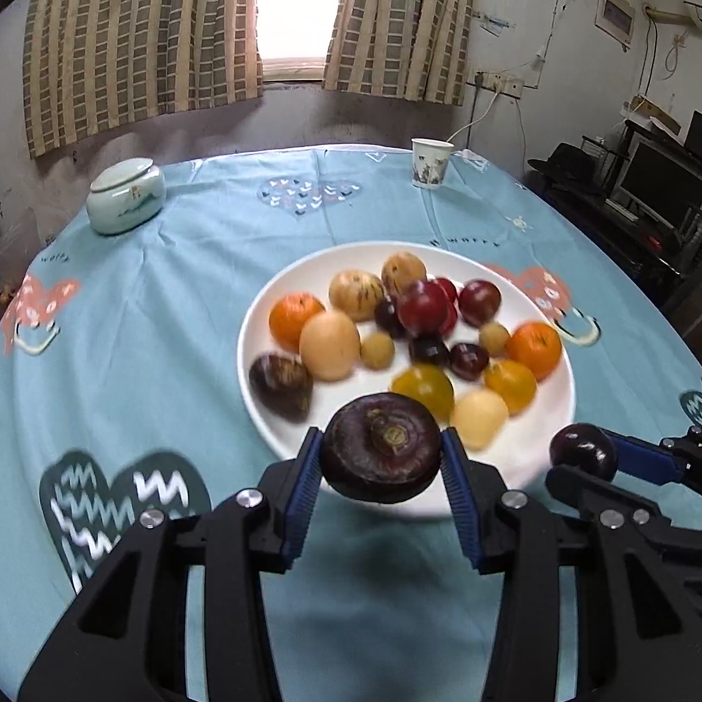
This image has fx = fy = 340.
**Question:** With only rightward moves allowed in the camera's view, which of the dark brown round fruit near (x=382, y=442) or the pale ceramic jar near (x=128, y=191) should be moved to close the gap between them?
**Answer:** the pale ceramic jar

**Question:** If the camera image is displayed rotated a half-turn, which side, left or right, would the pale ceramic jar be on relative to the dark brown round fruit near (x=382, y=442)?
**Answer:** right

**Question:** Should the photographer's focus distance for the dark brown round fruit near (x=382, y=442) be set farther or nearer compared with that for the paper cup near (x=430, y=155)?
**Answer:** nearer

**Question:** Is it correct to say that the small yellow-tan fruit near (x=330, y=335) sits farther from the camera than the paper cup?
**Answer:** no

